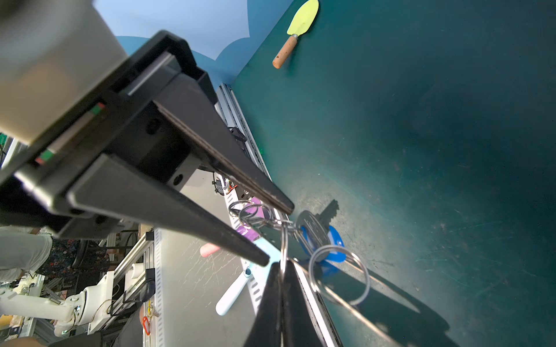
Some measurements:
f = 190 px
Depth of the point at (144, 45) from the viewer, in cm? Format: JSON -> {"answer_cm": 8.7}
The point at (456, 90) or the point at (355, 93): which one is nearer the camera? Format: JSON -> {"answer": "point at (456, 90)"}
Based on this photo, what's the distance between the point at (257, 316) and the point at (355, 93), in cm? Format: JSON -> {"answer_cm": 36.1}
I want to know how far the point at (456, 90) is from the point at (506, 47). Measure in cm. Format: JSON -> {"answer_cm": 6.5}
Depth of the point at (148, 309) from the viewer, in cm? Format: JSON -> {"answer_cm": 59.2}
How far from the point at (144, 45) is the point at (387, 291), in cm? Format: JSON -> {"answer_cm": 33.3}
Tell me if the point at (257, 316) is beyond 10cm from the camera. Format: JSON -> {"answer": false}
